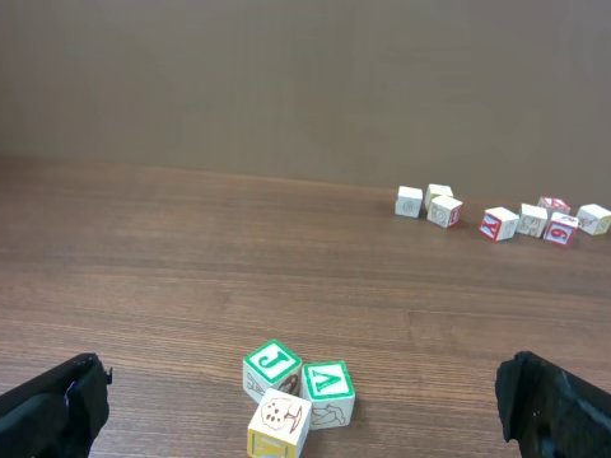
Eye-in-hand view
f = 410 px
estimated depth of the spot at pixel 423,150 (millimeters):
595
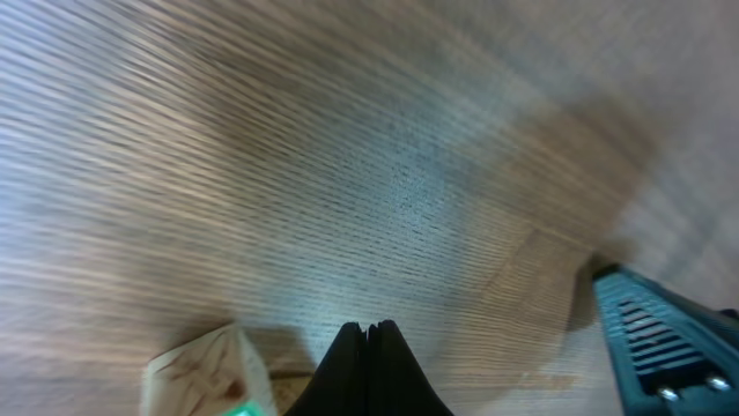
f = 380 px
estimated depth of the spot at pixel 577,321 (millimeters):
250
